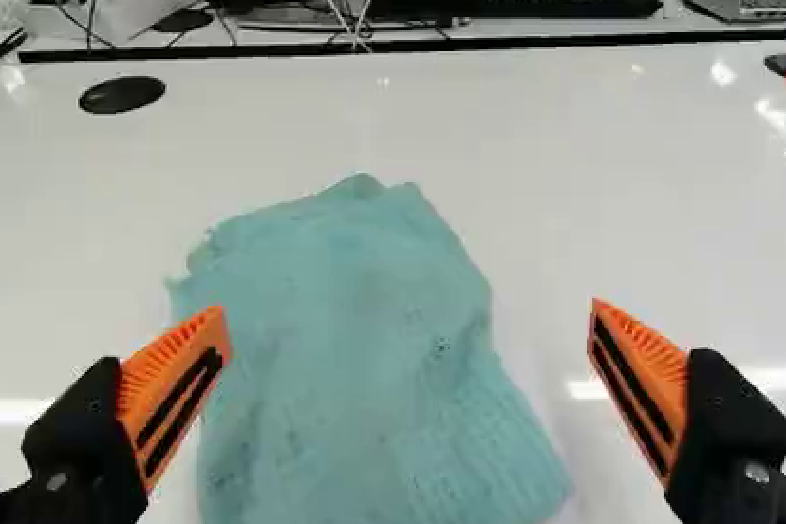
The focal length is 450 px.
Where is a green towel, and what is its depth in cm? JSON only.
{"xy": [378, 464], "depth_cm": 20.1}
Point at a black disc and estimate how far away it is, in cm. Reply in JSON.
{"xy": [116, 95], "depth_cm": 50.7}
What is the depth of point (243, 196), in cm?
37.3
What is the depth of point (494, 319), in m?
0.277
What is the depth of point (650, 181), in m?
0.392
